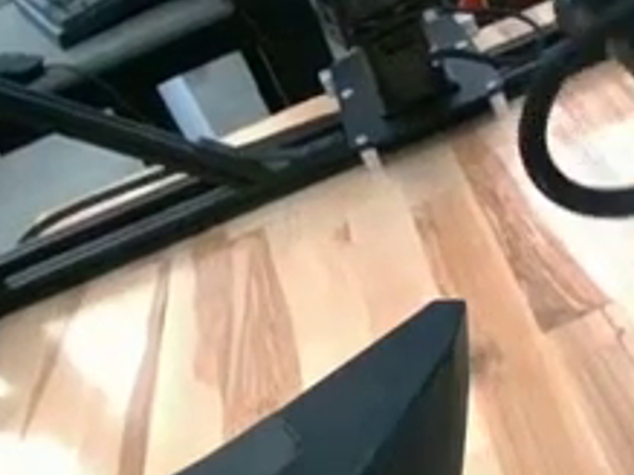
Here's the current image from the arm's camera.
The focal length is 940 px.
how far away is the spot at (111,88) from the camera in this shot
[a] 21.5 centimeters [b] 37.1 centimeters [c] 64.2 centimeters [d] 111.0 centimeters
d
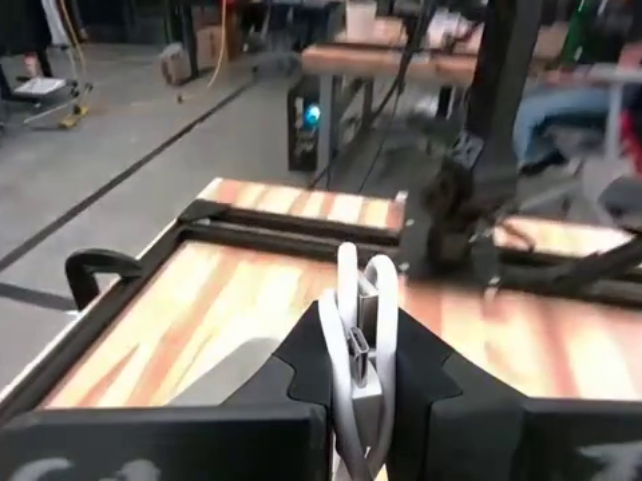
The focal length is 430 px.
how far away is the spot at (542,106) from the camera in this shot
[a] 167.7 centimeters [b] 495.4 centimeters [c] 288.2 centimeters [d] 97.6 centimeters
a
